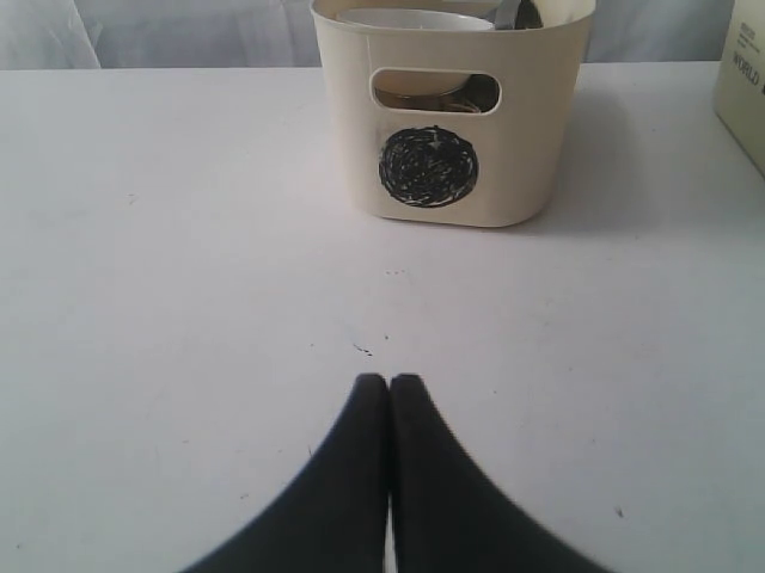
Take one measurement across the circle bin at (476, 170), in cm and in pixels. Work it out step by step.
Physical span ≈ 15.2 cm
Edges: (331, 113), (568, 113)
Span in the image = 568 - 331 = 237 px
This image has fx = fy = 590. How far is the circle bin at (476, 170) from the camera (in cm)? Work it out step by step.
Distance = focal length · physical span / span in the image = 590 · 15.2 / 237 = 37.8 cm
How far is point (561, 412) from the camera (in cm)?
29.6
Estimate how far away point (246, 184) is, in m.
0.487
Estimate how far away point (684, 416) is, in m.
0.292
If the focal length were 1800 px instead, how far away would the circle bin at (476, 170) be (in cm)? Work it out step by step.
Distance = focal length · physical span / span in the image = 1800 · 15.2 / 237 = 115.4 cm
